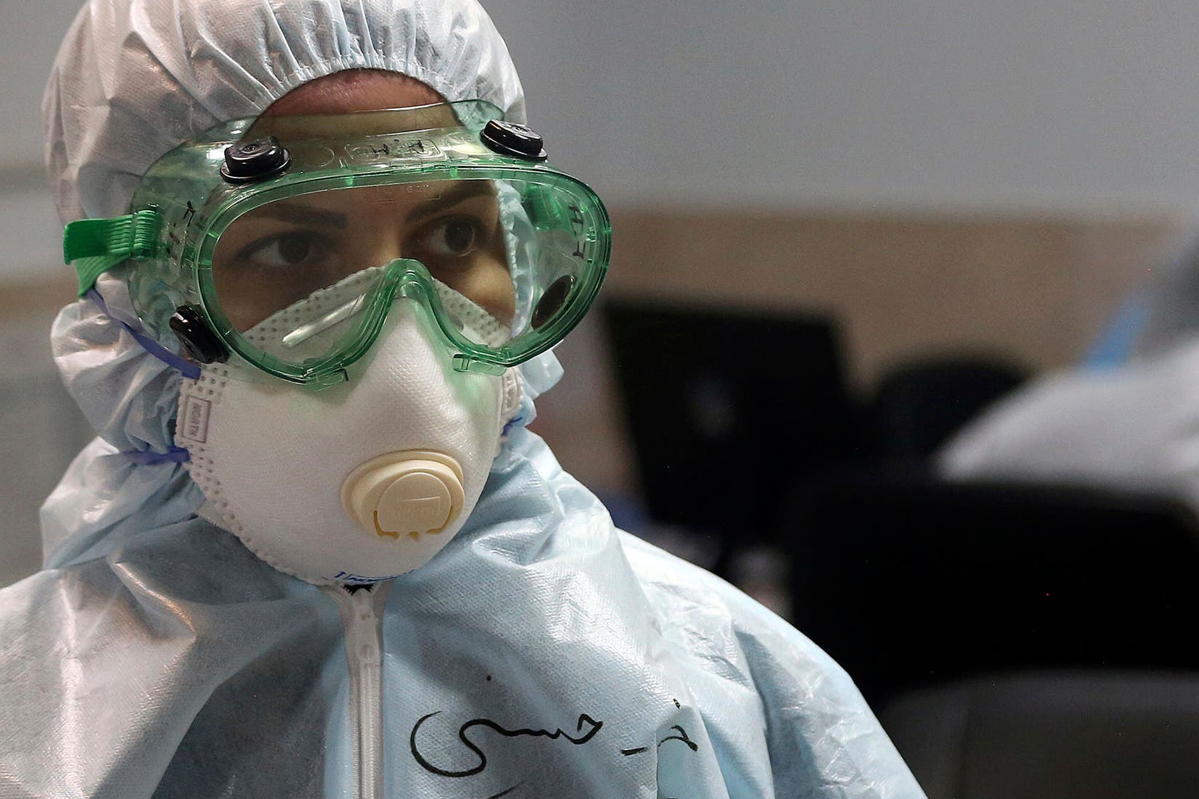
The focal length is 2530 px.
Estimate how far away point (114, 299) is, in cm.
96.6
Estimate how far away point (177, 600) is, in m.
0.995
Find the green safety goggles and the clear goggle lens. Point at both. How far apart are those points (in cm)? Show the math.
Green safety goggles: at (356, 240), depth ≈ 96.1 cm
Clear goggle lens: at (371, 257), depth ≈ 96.4 cm
Difference in the image plane ≈ 0.8 cm
Depth difference = 96.4 - 96.1 = 0.3 cm
Distance = √(difference in the image plane² + depth difference²) = √(0.8² + 0.3²) = 0.9 cm
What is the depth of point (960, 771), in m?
1.281
